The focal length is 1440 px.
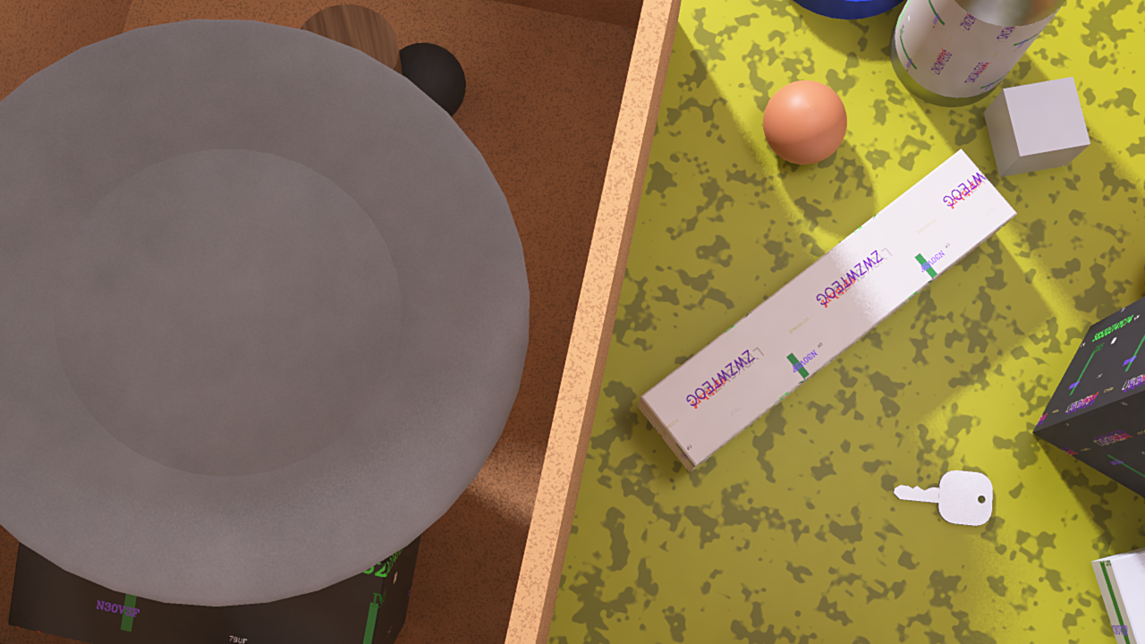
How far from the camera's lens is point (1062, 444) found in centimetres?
71.7

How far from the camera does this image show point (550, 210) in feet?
2.46

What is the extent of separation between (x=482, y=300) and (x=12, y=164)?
0.18 meters

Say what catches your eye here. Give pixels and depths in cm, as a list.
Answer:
- box (825, 310): 70.2 cm
- block (1036, 126): 72.3 cm

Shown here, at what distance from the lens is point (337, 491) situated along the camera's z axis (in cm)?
56.7

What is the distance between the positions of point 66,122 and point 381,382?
0.498 feet

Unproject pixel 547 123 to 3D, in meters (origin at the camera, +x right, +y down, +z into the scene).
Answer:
(-0.013, -0.105, 0.759)

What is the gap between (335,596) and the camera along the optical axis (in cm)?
61.1

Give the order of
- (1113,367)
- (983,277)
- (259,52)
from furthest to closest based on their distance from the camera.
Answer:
1. (983,277)
2. (1113,367)
3. (259,52)

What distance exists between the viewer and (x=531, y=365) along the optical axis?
0.73m

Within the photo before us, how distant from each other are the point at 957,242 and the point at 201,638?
1.314ft

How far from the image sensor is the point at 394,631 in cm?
67.8

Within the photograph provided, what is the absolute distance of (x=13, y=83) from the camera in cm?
65.9

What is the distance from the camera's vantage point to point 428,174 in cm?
53.9

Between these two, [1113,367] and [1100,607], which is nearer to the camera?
[1113,367]

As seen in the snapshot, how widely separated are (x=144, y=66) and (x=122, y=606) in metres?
0.25

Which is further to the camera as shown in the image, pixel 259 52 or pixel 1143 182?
pixel 1143 182

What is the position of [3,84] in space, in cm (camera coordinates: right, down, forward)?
(-25.7, -10.7, 64.9)
